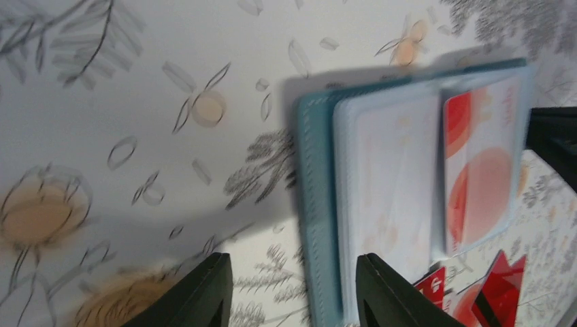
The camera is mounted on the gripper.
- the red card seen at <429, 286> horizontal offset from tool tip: right by 8.0 cm
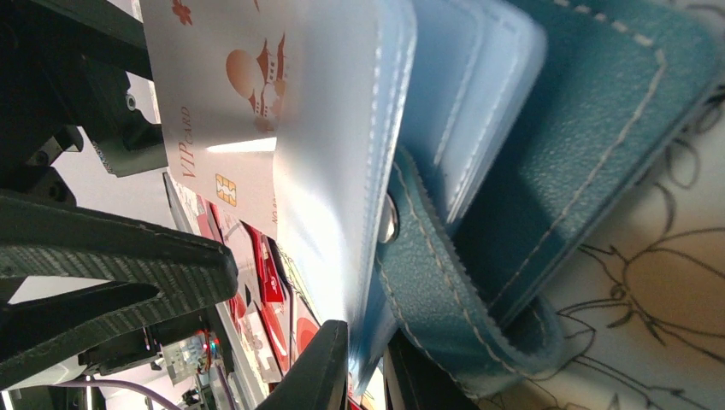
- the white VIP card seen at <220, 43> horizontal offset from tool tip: left by 4.0 cm
